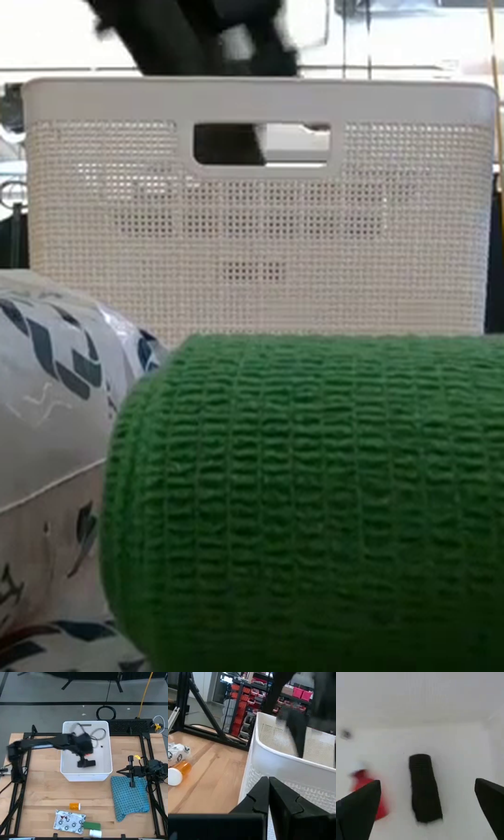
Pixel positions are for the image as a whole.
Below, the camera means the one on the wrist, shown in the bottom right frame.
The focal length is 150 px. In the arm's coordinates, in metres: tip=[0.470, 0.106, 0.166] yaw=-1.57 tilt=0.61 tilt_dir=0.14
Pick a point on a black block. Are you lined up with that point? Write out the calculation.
Black block: at (425, 795)
Going straight down, the gripper lands at: (427, 791)
Error right in the image ≈ -0.003 m
Error up in the image ≈ -0.006 m
Image right, in the arm's axes = (cos(yaw), sin(yaw)) = (cos(-1.57), sin(-1.57)) = (0.001, -1.000)
Image up, in the arm's axes = (-sin(yaw), cos(yaw)) = (1.000, 0.001)
Move = error right × image right + error up × image up = -0.003 × (0.001, -1.000) + (-0.006) × (1.000, 0.001) = (-0.006, 0.003) m
Target = tip + move = (0.470, 0.106) + (-0.006, 0.003) = (0.464, 0.109) m
Distance to move = √((-0.006)² + 0.003²) = 0.007 m
Lined up (within 0.02 m)? 0.007 < 0.02, so yes
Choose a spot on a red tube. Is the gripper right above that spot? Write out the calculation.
Red tube: at (361, 781)
Going straight down, the gripper lands at: (427, 791)
Error right in the image ≈ -0.121 m
Error up in the image ≈ 0.018 m
Image right, in the arm's axes = (cos(yaw), sin(yaw)) = (cos(-1.57), sin(-1.57)) = (0.001, -1.000)
Image up, in the arm's axes = (-sin(yaw), cos(yaw)) = (1.000, 0.001)
Move = error right × image right + error up × image up = -0.121 × (0.001, -1.000) + 0.018 × (1.000, 0.001) = (0.018, 0.121) m
Target = tip + move = (0.470, 0.106) + (0.018, 0.121) = (0.488, 0.227) m
Distance to move = √(0.018² + 0.121²) = 0.122 m
Lined up (within 0.02 m)? 0.122 ≥ 0.02, so no
